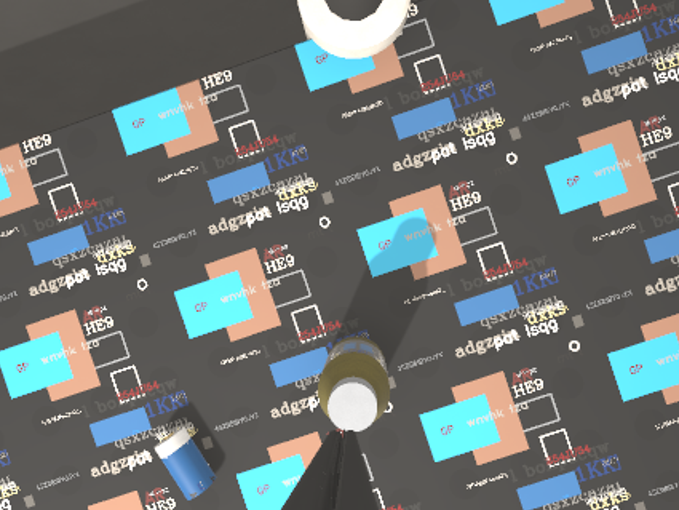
- Say the depth of pixel (x=336, y=288).
a) 8.2 centimetres
b) 36.7 centimetres
c) 3.9 centimetres
d) 17.3 centimetres
- b)
- The bottle near (x=353, y=384) from the battery near (x=186, y=462), distance?
a) 12.0 centimetres
b) 17.8 centimetres
- b)
- Which is at a greater distance from the camera, pixel (x=122, y=498) or the bottle near (x=353, y=384)?
a) pixel (x=122, y=498)
b) the bottle near (x=353, y=384)
- a)
- camera to the battery near (x=186, y=462) distance pls
a) 20.1 centimetres
b) 106.1 centimetres
c) 35.0 centimetres
d) 60.9 centimetres
- c)
- Range to pixel (x=567, y=298)?
a) 35.6 centimetres
b) 24.9 centimetres
- a)
- Depth to pixel (x=206, y=395), please.
a) 37.3 centimetres
b) 59.2 centimetres
- a)
- Distance between pixel (x=336, y=288) and pixel (x=353, y=143) please
a) 23.4 centimetres
b) 12.1 centimetres
c) 6.3 centimetres
- b)
- Estimate, in the real 3D scene, the distance from pixel (x=122, y=498) to pixel (x=646, y=373).
a) 92.6 centimetres
b) 64.6 centimetres
c) 132.8 centimetres
d) 45.0 centimetres
- d)
